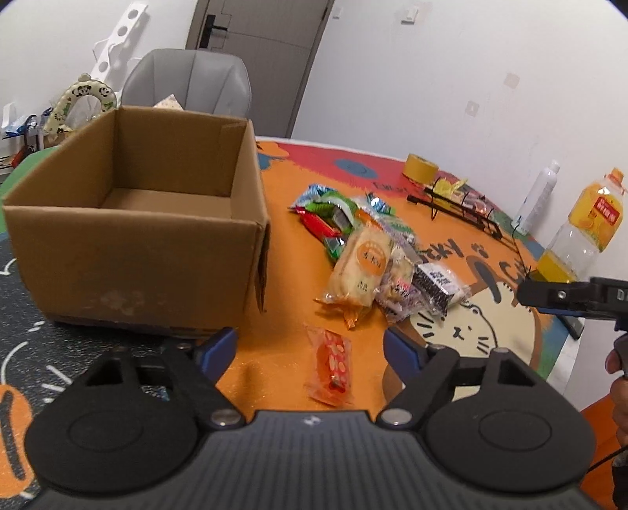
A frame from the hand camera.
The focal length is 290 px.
<question>Is the tabletop at (275,365) less than 10 inches out from the lens? Return a boolean.</question>
<answer>True</answer>
<question>Is the lone red packet at (333,363) less than 10 inches out from the lens? Return a boolean.</question>
<answer>True</answer>
<question>Is the box at (134,251) less than 8 inches out from the lens? Return a boolean.</question>
<answer>True</answer>
<question>Is the point at (293,91) less than 200 inches out from the lens? Return a boolean.</question>
<answer>True</answer>
